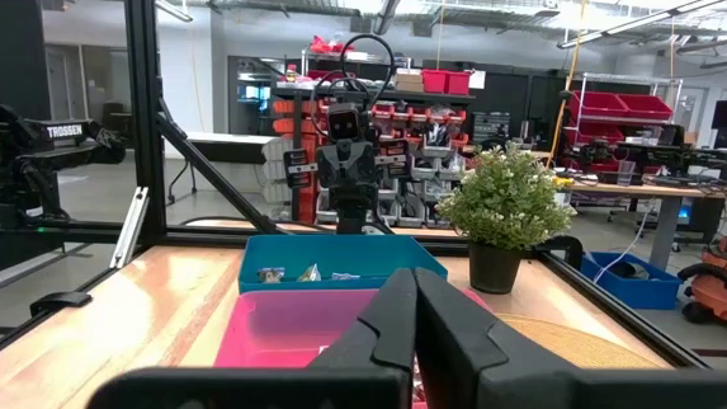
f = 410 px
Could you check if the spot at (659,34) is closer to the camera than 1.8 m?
No
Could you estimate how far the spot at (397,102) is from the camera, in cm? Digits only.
219.9
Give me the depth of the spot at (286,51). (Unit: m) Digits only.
4.469
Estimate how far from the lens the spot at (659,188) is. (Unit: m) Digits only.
2.287
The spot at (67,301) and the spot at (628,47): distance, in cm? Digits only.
532.1
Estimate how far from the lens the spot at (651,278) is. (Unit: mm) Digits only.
2372
